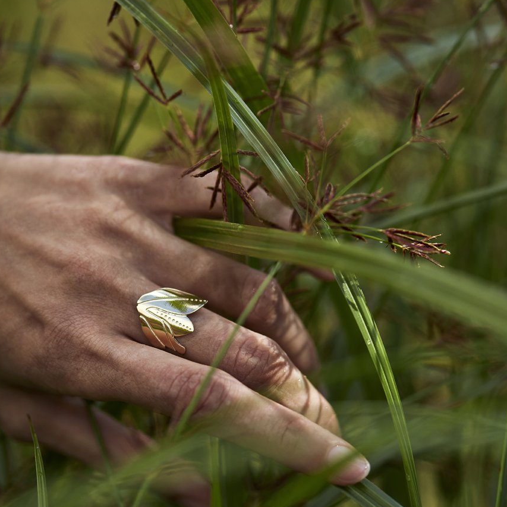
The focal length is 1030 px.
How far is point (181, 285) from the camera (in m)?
0.339
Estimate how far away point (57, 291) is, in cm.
33.7
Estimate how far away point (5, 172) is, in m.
0.364
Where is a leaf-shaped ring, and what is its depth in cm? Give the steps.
Location: (167, 315)
Edges: (154, 345), (179, 291)
Size in the image = sqrt((179 - 154)^2 + (345 - 291)^2) = 60 px
True size: about 1.9 cm
Depth = focal length * true size / size in the image = 1030 * 1.9 / 60 = 32.6 cm
